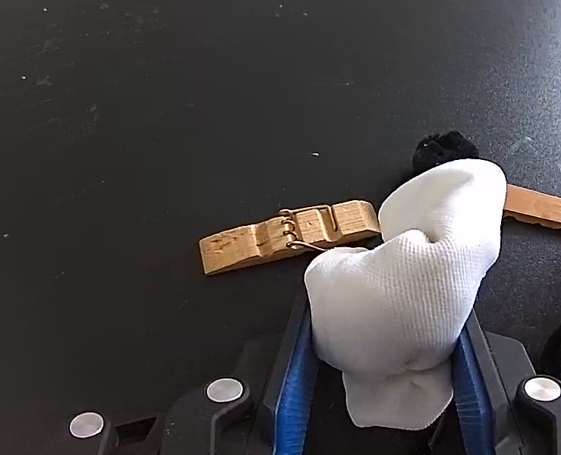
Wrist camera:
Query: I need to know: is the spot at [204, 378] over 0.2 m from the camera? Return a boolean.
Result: False
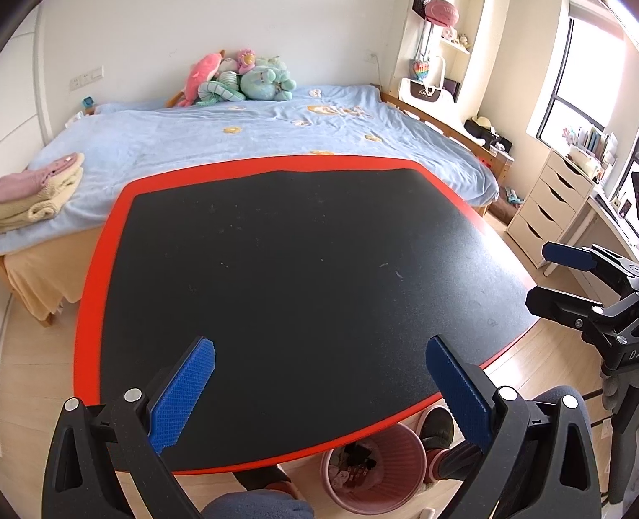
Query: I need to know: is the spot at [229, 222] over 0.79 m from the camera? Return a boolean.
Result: False
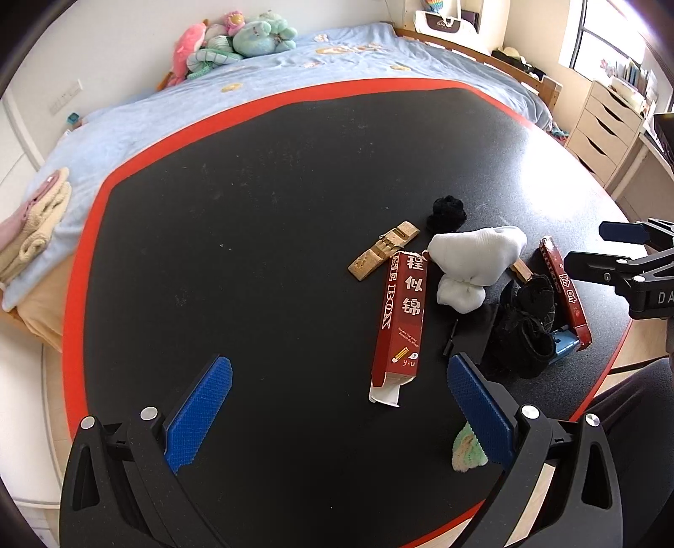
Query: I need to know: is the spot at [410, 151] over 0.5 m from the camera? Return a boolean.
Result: False
